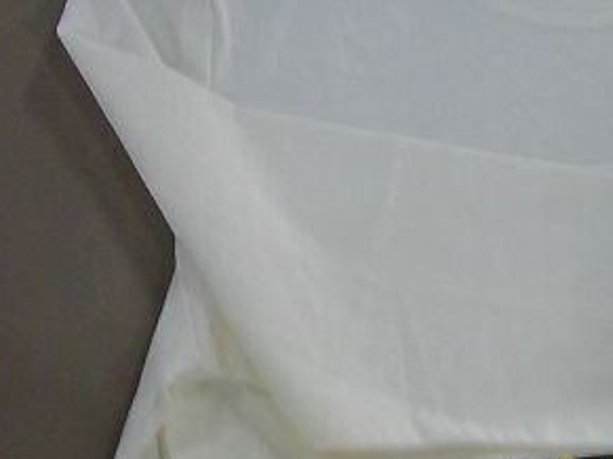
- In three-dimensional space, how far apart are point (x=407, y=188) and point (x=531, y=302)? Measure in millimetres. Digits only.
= 73
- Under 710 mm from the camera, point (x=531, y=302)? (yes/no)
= Yes
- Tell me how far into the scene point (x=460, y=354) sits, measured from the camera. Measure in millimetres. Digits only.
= 404
